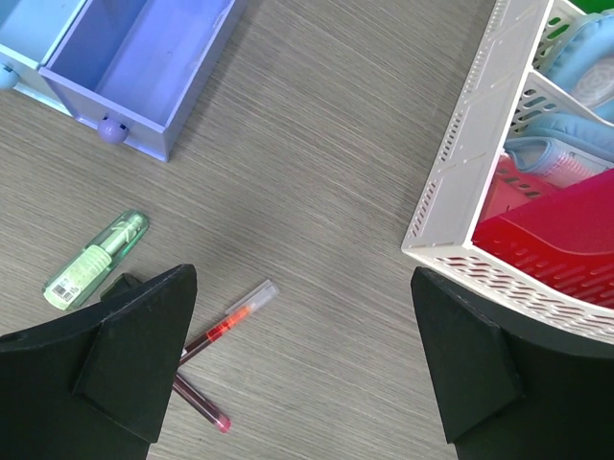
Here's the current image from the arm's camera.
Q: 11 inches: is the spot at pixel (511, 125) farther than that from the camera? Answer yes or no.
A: yes
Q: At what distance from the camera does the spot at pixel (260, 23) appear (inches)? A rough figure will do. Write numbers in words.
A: thirteen inches
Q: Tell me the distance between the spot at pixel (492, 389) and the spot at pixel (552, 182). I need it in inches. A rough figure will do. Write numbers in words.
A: nine inches
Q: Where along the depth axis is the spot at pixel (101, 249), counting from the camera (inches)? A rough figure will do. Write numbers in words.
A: eleven inches
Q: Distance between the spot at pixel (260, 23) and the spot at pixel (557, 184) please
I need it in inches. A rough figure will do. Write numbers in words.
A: eleven inches
